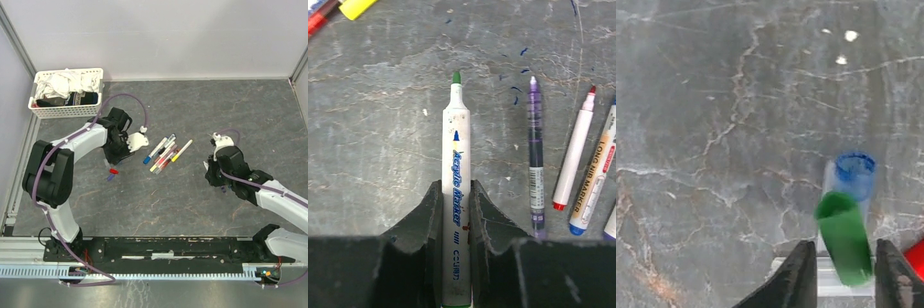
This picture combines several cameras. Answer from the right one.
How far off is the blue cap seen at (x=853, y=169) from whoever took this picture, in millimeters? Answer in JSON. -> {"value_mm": 139}
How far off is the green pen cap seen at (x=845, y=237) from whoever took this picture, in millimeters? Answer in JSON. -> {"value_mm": 127}
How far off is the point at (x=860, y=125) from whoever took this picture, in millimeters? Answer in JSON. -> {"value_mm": 139}
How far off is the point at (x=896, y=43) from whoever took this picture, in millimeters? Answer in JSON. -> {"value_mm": 122}
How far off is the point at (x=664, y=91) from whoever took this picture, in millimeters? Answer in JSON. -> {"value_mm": 148}
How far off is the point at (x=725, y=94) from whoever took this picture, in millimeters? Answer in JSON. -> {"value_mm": 144}
